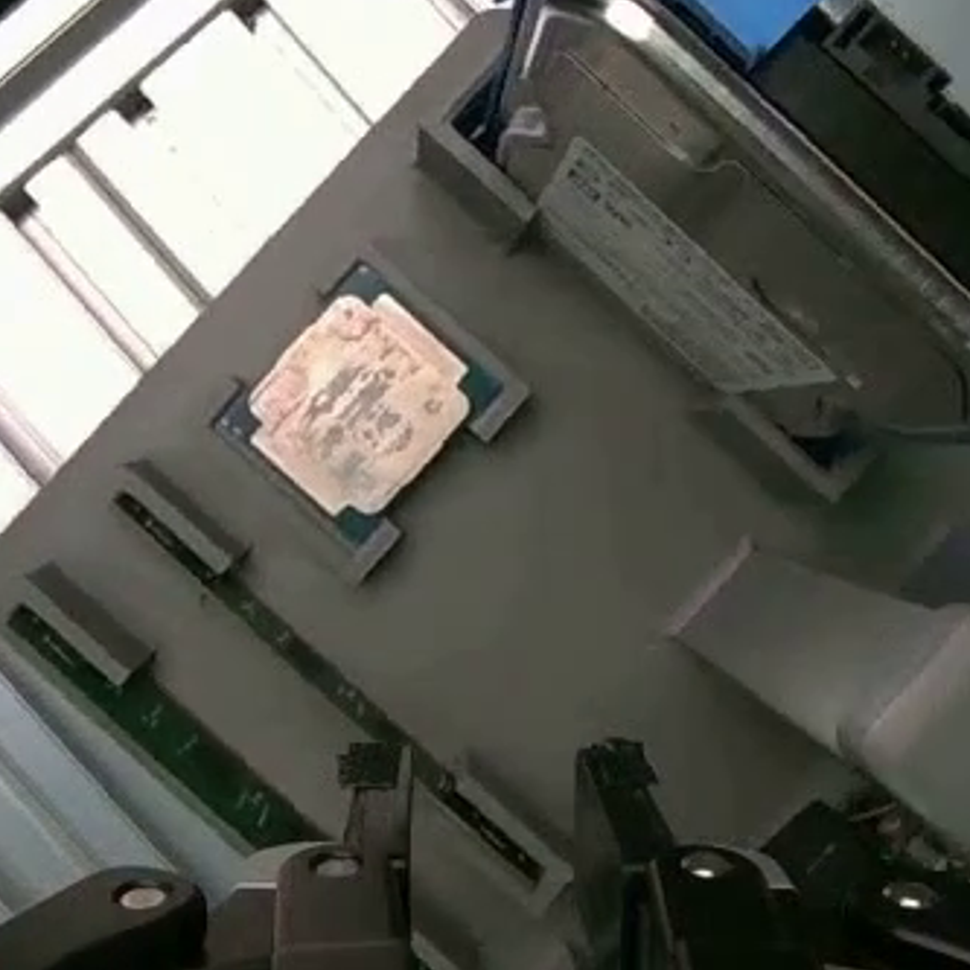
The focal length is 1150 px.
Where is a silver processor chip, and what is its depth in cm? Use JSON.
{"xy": [359, 403], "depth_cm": 27.9}
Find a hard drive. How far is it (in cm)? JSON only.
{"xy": [799, 214], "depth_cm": 15.6}
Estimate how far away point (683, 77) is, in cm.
15.1
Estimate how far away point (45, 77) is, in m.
0.299
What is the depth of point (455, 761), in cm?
28.6
